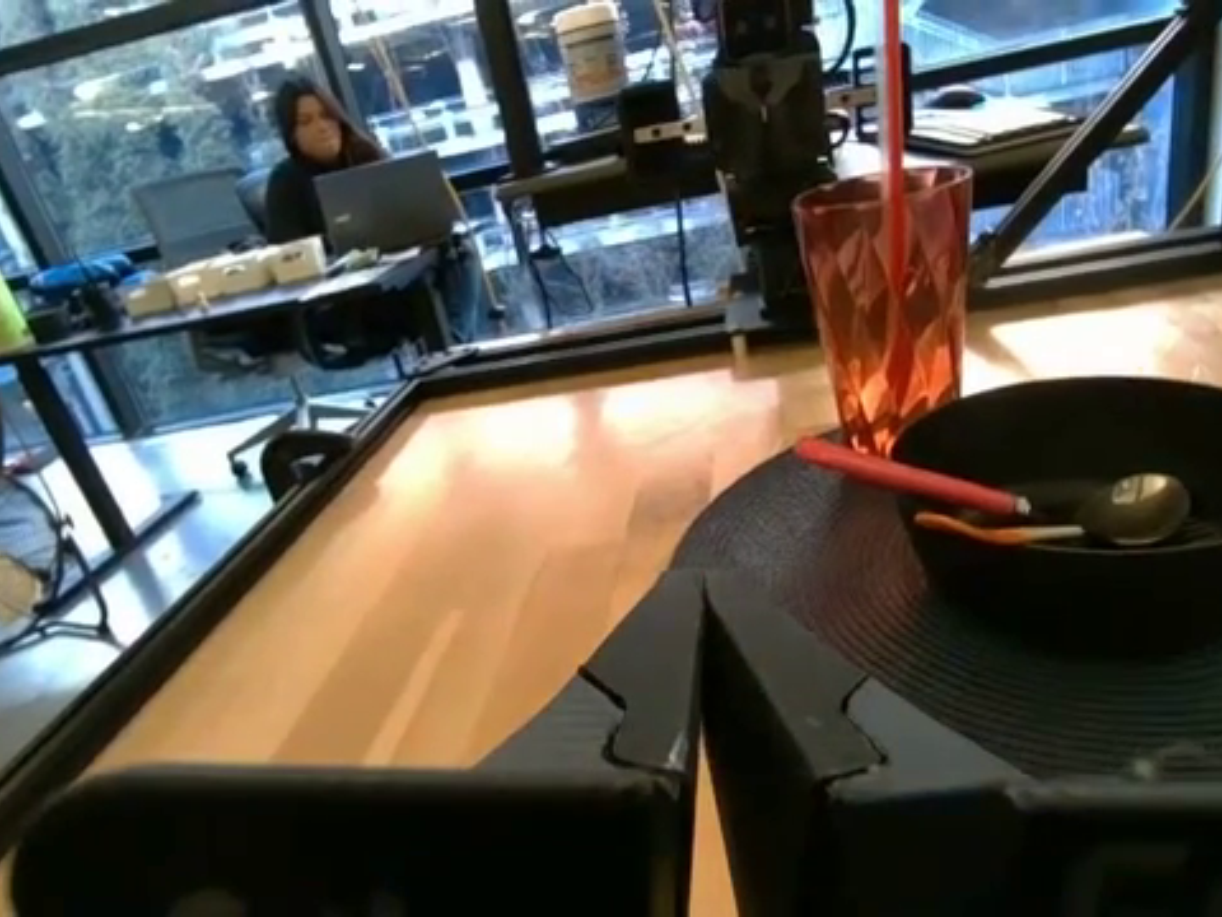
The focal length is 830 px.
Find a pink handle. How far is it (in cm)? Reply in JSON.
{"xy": [831, 457], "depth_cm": 34.0}
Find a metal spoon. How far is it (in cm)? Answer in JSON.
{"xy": [1136, 513], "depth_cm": 35.1}
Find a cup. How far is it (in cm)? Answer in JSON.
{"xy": [894, 334], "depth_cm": 43.2}
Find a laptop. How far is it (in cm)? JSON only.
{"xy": [385, 199], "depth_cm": 229.6}
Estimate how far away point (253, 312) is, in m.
2.025
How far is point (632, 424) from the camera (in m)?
0.643
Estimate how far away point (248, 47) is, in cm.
315.5
